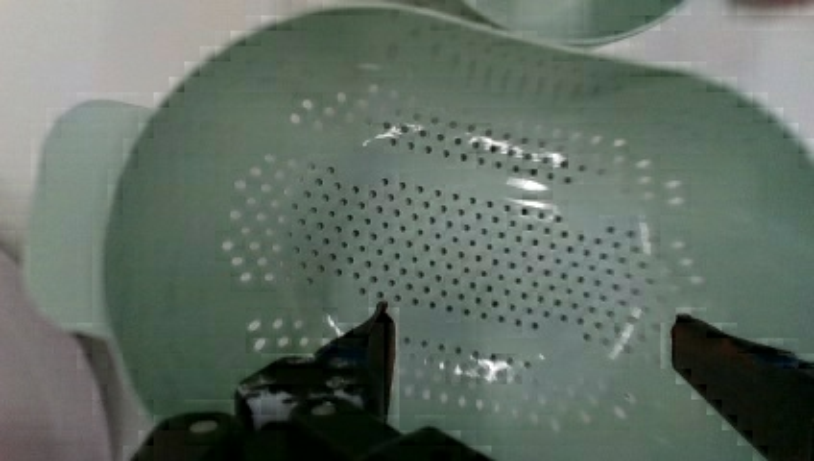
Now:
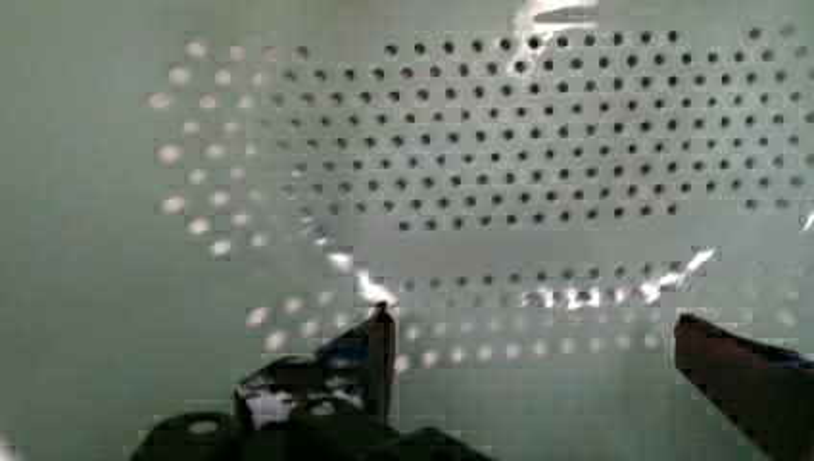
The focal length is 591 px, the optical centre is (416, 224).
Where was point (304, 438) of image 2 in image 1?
on the gripper
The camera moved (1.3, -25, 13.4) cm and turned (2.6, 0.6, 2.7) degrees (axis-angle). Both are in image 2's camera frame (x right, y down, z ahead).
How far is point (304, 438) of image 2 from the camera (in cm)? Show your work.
In image 1: it moves with the camera, so can't triangulate
Estimated depth: about 9.8 cm
